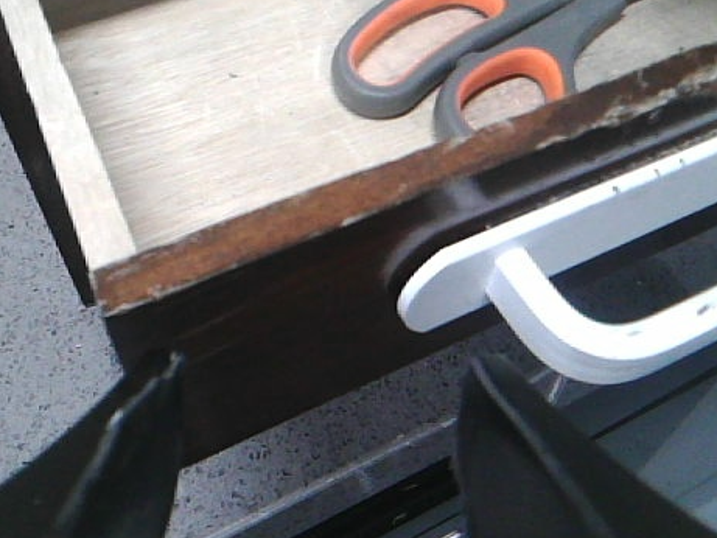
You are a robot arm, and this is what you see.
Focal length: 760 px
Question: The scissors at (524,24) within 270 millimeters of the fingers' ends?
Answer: Yes.

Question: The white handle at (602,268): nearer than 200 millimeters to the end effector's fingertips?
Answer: Yes.

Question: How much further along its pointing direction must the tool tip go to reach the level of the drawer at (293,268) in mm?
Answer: Approx. 22 millimeters.

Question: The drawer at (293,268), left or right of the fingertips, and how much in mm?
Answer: Left: 4 millimeters.

